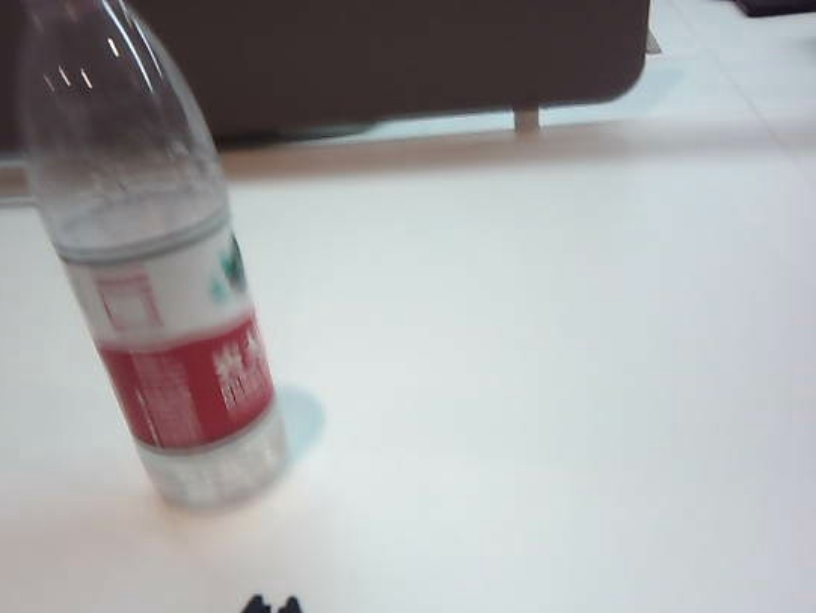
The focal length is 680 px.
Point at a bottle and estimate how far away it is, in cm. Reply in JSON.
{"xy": [127, 184], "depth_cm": 22.0}
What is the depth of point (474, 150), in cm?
64.3
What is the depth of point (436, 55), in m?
0.64
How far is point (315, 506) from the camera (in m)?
0.29
